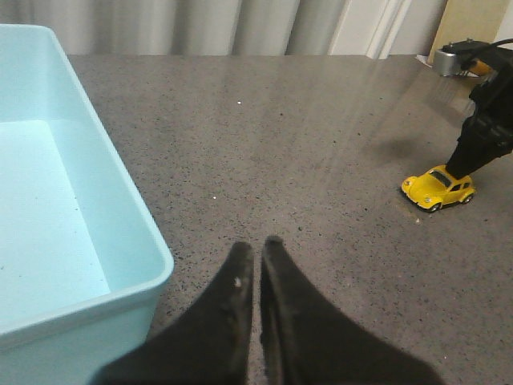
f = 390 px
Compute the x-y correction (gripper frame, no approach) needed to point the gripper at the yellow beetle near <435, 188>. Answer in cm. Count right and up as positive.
[21, -10]

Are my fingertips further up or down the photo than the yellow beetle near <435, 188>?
down

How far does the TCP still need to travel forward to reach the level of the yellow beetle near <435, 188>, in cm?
32

